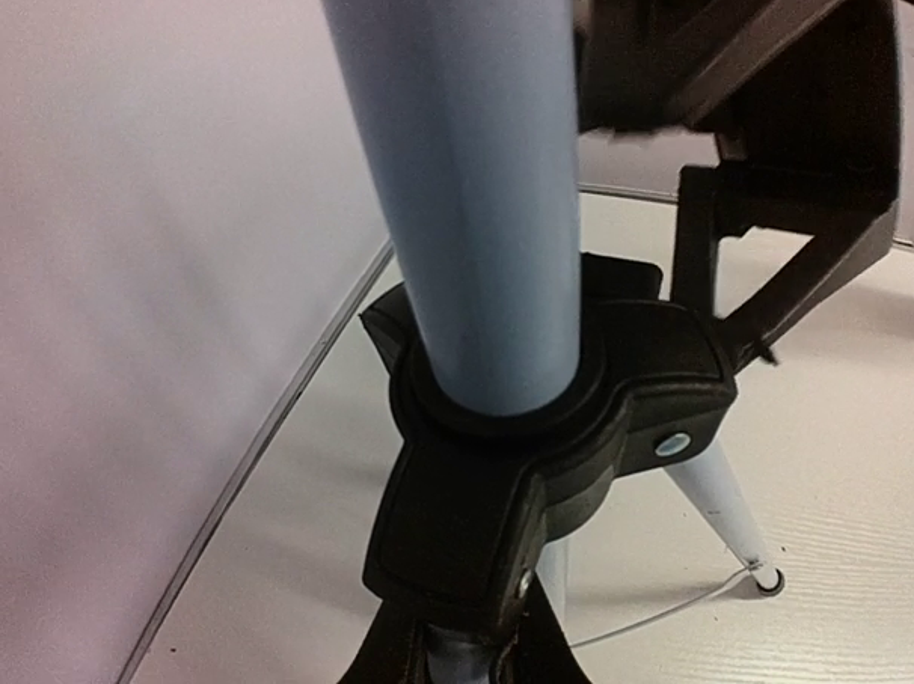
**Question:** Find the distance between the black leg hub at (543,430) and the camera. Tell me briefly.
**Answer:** About 70 mm from the camera.

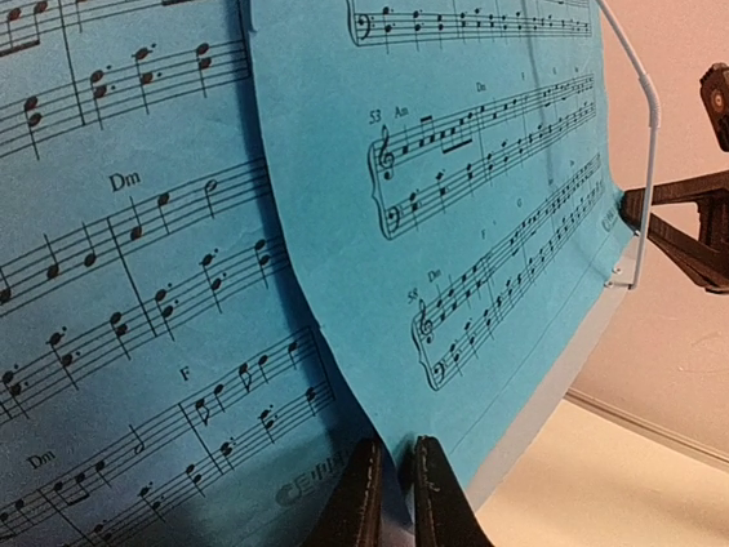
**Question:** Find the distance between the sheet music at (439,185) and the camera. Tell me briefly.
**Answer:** About 103 mm from the camera.

